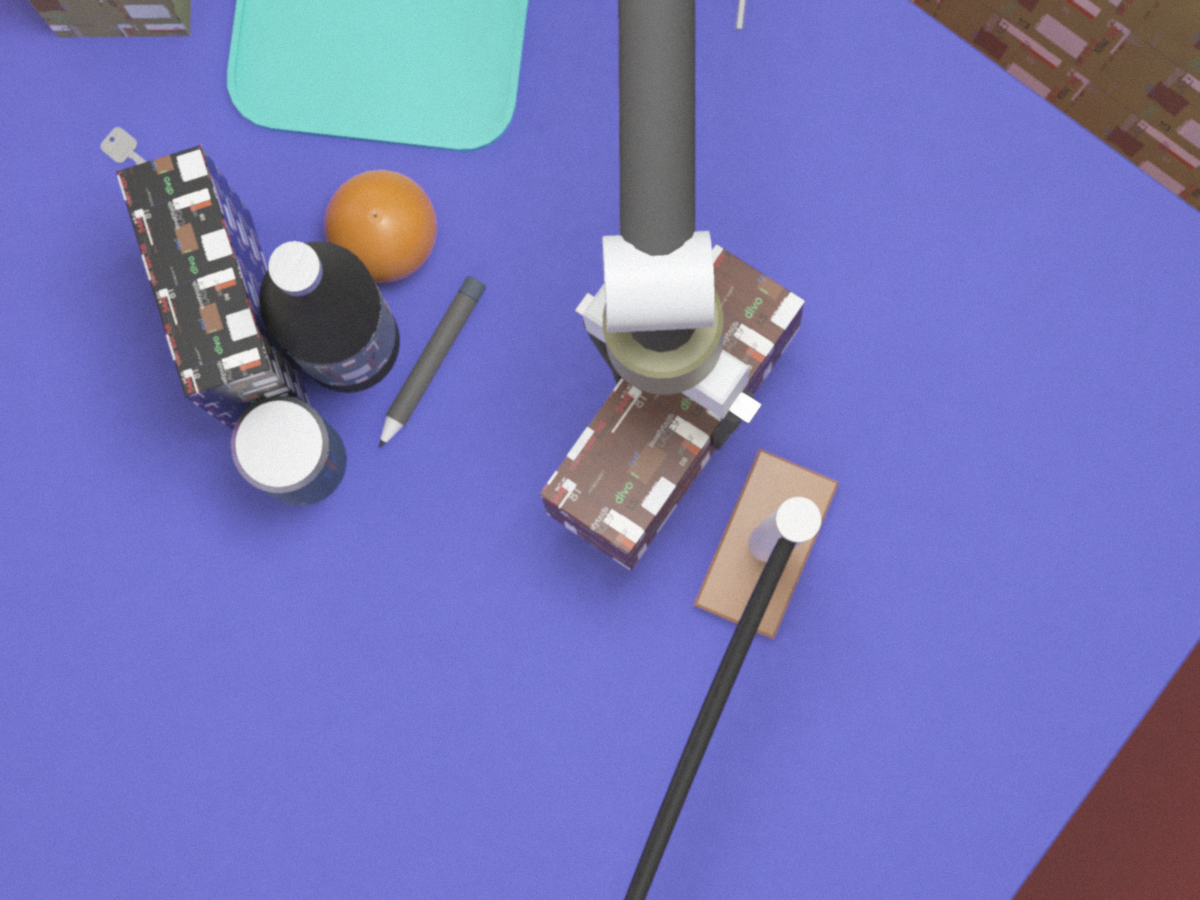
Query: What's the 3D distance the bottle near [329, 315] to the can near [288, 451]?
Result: 13cm.
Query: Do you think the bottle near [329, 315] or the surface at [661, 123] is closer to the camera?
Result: The surface at [661, 123].
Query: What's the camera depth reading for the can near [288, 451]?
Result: 150cm.
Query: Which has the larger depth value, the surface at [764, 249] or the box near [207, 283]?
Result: The surface at [764, 249].
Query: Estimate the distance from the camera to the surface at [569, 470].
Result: 148cm.
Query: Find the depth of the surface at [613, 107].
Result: 165cm.
